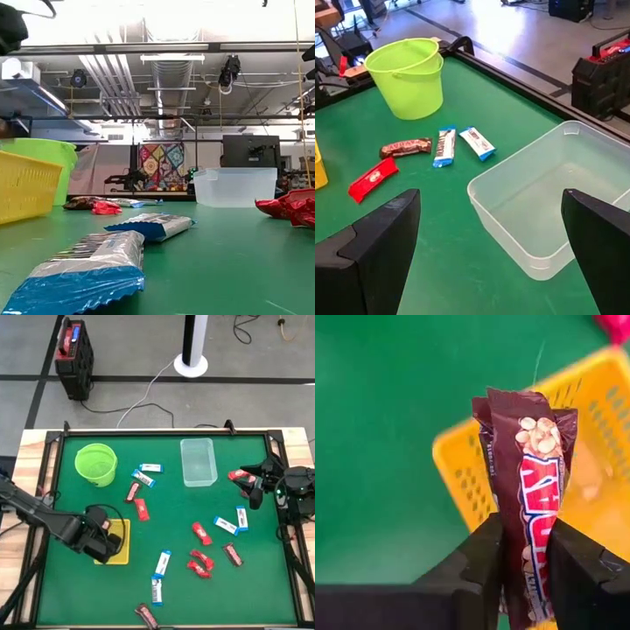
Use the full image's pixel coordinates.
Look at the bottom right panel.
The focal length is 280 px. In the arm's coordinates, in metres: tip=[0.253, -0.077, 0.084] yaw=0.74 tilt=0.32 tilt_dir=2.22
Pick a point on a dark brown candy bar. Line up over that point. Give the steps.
Dark brown candy bar: pixel (530, 454)
Where the gripper would land: (522, 524)
Error right in the image ≈ -0.001 m
Error up in the image ≈ 0.025 m
Image right, in the arm's axes = (cos(yaw), sin(yaw)) = (cos(0.74), sin(0.74)) = (0.738, 0.674)
Image up, in the arm's axes = (-sin(yaw), cos(yaw)) = (-0.674, 0.738)
Move = error right × image right + error up × image up = -0.001 × (0.738, 0.674) + 0.025 × (-0.674, 0.738) = (-0.018, 0.018) m
Goal = tip + move = (0.253, -0.077) + (-0.018, 0.018) = (0.235, -0.059) m
Distance to move = √((-0.018)² + 0.018²) = 0.025 m
Lined up before the move (within 0.02 m)? 0.025 ≥ 0.02, so no
